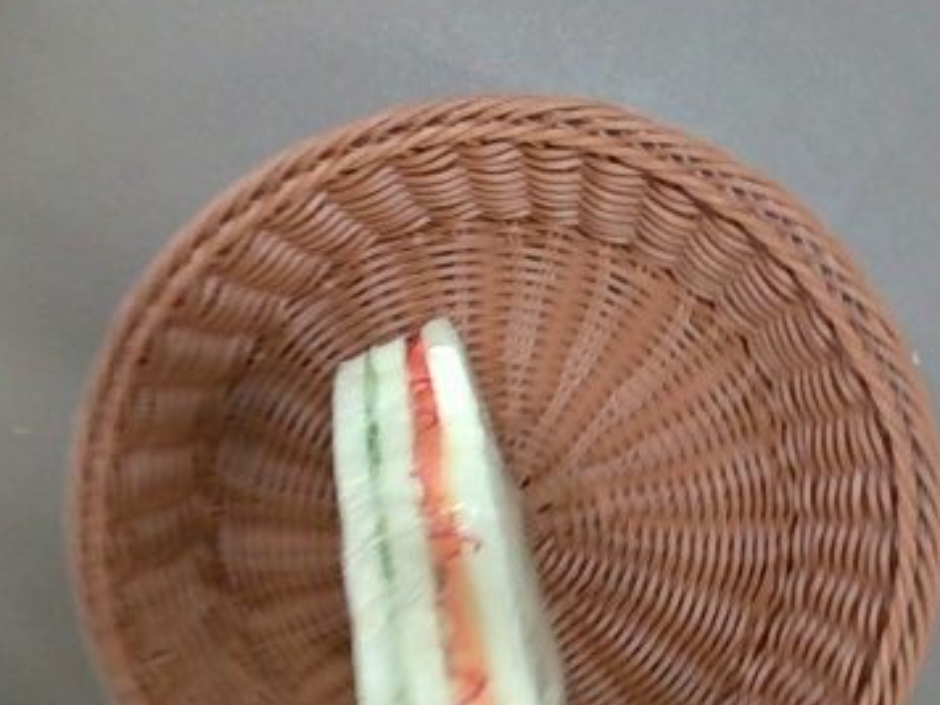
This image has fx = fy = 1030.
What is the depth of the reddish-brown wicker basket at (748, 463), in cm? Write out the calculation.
Actual size ~ 29.0 cm
Edges: (122, 704), (894, 325)
Size in pixels = sqrt((894 - 122)**2 + (704 - 325)**2) = 860 px
Depth = focal length * actual size / size in pixels = 1030 * 29.0 / 860 = 34.7 cm
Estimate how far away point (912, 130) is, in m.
0.361
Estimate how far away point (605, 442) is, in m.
0.375
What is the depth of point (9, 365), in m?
0.403
